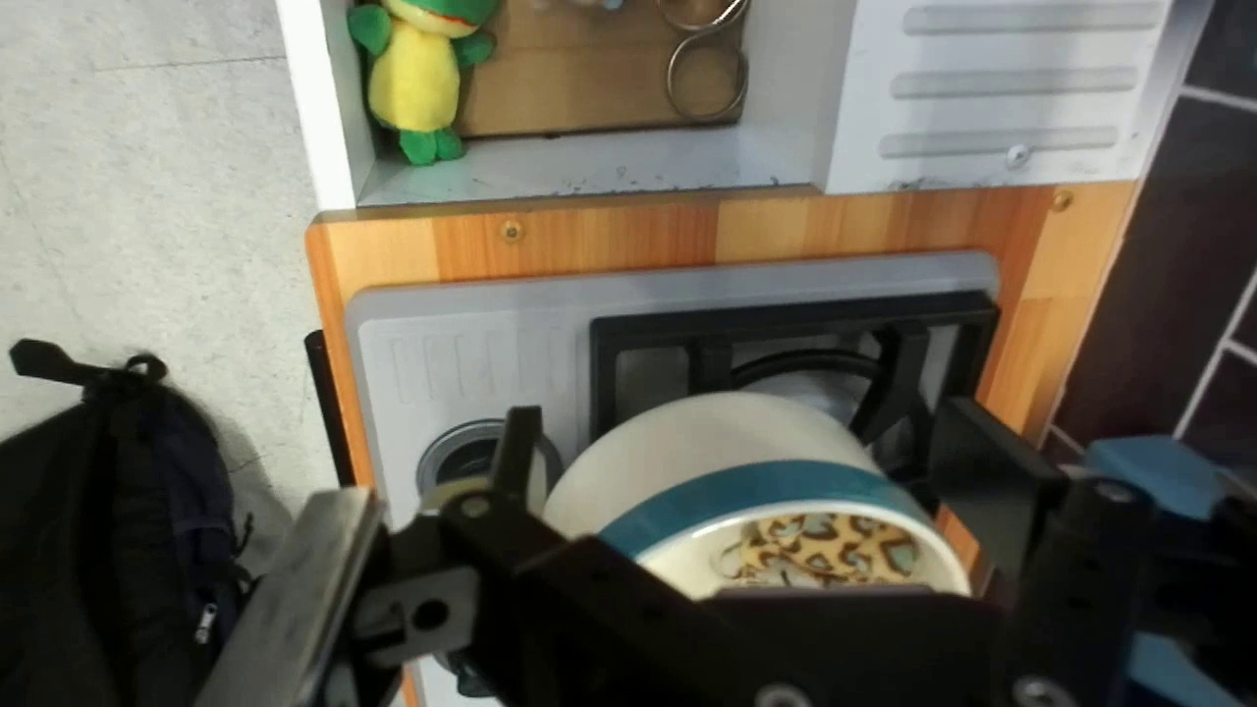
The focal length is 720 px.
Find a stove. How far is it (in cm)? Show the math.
Pixel: (852, 335)
Edges: (363, 411), (978, 377)
Size in pixels = √((978 − 363)² + (411 − 377)²) = 616 px
True size ≈ 20.4 cm
Depth = focal length × true size / size in pixels = 720 × 20.4 / 616 = 23.8 cm
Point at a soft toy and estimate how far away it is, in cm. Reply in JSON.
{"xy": [420, 40], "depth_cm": 22.9}
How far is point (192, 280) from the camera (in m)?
0.715
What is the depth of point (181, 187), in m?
0.670
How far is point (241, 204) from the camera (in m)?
0.687
